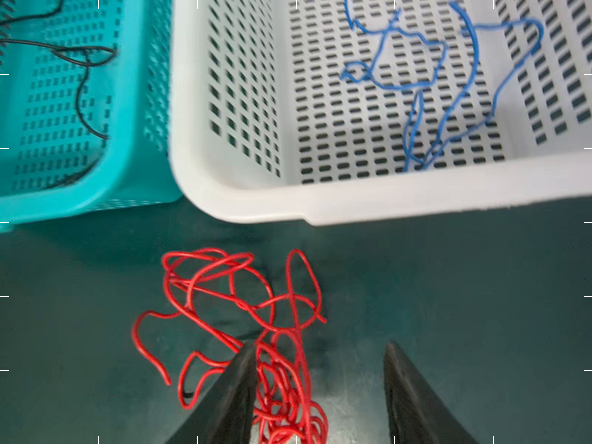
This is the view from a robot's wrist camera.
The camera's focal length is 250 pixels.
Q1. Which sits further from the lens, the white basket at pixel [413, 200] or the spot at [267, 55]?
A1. The spot at [267, 55].

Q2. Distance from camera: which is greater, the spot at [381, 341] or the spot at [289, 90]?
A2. The spot at [289, 90].

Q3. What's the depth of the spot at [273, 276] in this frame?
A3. 208 millimeters.

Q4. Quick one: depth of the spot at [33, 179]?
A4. 265 millimeters.

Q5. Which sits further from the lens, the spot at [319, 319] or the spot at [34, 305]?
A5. The spot at [34, 305].

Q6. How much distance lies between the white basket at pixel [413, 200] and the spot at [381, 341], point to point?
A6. 126 millimeters.

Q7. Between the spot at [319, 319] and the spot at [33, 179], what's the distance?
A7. 300 millimeters.

